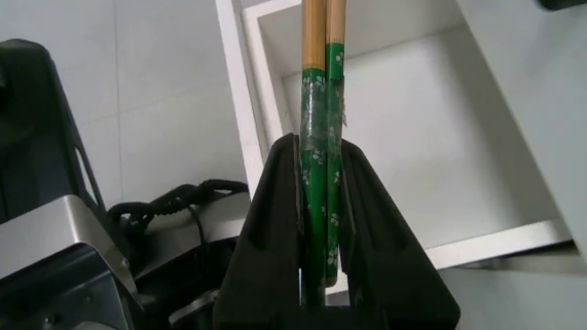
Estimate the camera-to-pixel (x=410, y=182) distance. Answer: 40.7 cm.
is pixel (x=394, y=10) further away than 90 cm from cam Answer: Nope.
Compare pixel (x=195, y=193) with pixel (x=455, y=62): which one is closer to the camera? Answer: Pixel (x=455, y=62).
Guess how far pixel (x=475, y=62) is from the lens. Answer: 43.2 cm.
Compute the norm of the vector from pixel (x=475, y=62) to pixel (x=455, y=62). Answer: 2.4 cm.
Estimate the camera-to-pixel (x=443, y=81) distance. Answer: 43.1 cm.
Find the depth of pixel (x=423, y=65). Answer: 44.2 cm.
